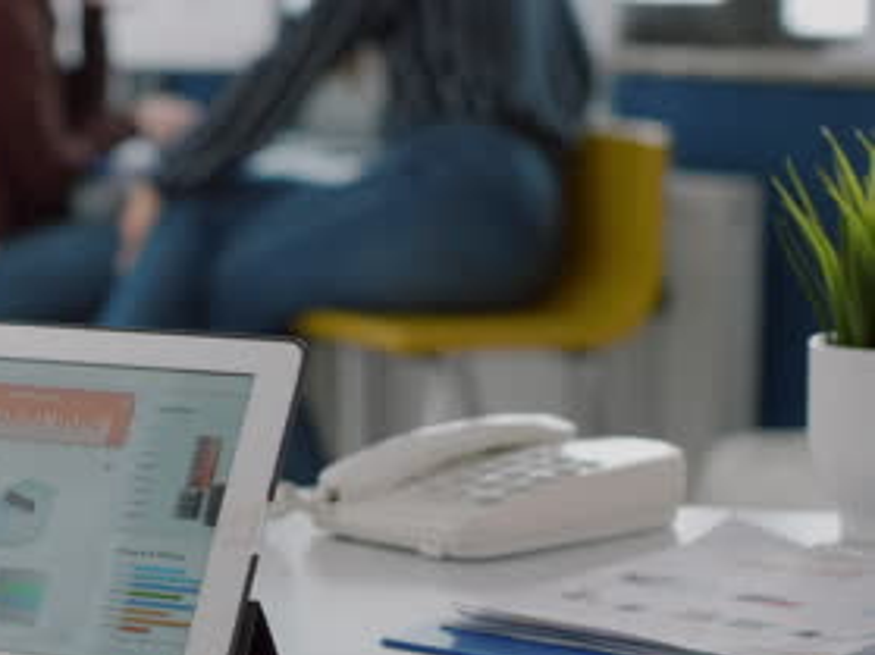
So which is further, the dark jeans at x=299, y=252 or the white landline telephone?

Probably the dark jeans.

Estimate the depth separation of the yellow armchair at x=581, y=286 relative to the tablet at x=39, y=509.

2.51 metres behind.

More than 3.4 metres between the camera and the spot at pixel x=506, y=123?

Yep

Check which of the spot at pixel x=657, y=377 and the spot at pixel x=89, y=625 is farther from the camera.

The spot at pixel x=657, y=377 is deeper.

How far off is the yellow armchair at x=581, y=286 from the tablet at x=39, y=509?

2.58 metres or so.

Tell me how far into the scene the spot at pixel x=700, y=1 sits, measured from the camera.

The spot at pixel x=700, y=1 sits about 5.24 metres away.

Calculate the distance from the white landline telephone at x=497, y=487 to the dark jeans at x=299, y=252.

That's roughly 2.10 metres.

